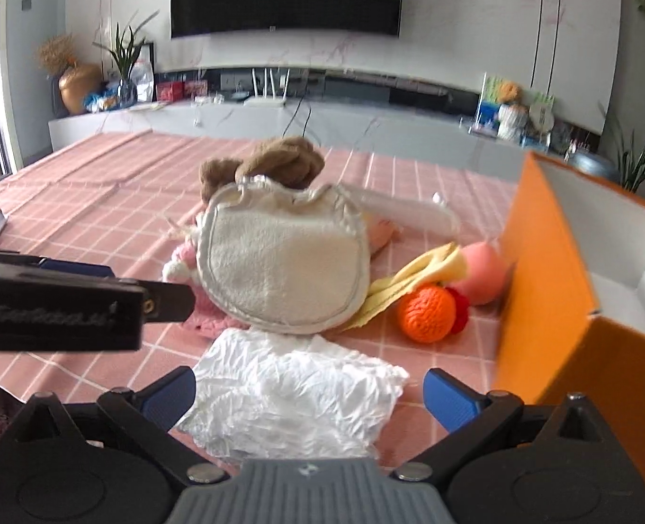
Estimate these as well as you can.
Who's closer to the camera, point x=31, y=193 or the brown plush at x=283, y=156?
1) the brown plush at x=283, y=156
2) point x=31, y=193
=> 1) the brown plush at x=283, y=156
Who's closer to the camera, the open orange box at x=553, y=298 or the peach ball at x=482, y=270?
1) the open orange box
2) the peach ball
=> 1) the open orange box
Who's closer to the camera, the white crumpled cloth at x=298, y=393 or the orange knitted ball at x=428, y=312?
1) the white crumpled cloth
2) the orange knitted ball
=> 1) the white crumpled cloth
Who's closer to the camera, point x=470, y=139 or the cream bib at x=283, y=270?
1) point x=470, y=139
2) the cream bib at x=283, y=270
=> 2) the cream bib at x=283, y=270
